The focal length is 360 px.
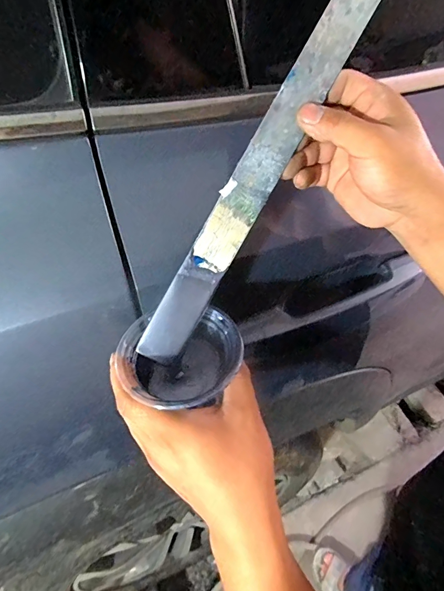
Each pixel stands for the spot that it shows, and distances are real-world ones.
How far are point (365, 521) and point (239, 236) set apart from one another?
129.9cm

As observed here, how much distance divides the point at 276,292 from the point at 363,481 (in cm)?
120.9

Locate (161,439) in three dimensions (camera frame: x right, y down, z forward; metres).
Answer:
(-0.039, 0.092, 0.236)

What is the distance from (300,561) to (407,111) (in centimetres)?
133.6

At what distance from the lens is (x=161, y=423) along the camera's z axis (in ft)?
0.78

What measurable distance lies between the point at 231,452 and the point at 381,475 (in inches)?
49.72

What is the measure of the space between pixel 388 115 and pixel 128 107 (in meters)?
0.20

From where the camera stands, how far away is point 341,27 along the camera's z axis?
253 mm

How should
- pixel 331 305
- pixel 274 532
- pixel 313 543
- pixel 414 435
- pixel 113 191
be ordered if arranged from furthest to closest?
pixel 414 435 > pixel 313 543 > pixel 331 305 > pixel 113 191 > pixel 274 532

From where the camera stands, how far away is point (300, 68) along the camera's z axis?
0.25 meters

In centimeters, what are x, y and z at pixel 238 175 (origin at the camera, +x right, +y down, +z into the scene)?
(1.1, -8.8, 26.0)

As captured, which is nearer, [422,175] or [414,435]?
[422,175]

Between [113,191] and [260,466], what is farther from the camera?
[113,191]

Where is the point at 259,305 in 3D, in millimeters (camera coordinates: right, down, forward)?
(36, 9, 353)

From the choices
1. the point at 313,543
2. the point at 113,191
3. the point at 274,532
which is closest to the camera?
the point at 274,532

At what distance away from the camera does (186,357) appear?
299 mm

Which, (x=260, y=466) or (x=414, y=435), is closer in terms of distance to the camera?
(x=260, y=466)

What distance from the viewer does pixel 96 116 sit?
28.0cm

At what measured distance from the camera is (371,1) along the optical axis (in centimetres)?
25.1

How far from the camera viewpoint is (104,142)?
284mm

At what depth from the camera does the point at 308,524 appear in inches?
48.19

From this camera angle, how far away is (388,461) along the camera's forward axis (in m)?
1.27

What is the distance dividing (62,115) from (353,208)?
0.24 metres
